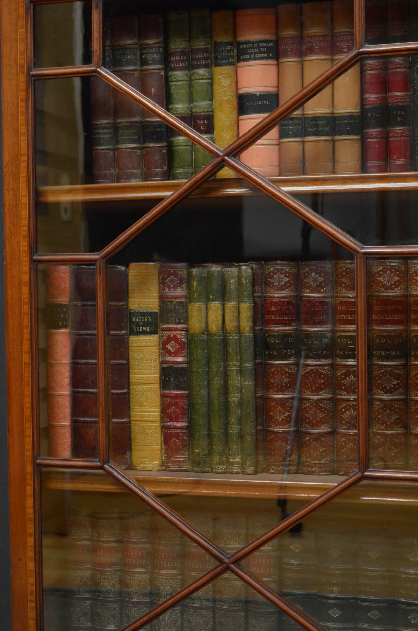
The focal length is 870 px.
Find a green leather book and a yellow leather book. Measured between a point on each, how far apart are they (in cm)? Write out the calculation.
Green leather book: pixel (247, 370), depth ≈ 96.4 cm
Yellow leather book: pixel (144, 365), depth ≈ 98.2 cm
Offset in the image plane ≈ 11.5 cm
Depth offset = 98.2 - 96.4 = 1.8 cm
Total distance = sqrt(offset in the image plane^2 + depth offset^2) = sqrt(11.5^2 + 1.8^2) = 11.6 cm
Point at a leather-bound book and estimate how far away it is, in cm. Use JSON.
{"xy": [345, 368], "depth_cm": 93.7}
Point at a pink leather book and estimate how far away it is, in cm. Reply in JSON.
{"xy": [258, 84], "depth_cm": 94.2}
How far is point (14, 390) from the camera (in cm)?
100.4
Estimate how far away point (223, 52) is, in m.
0.95
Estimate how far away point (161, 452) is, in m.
0.98
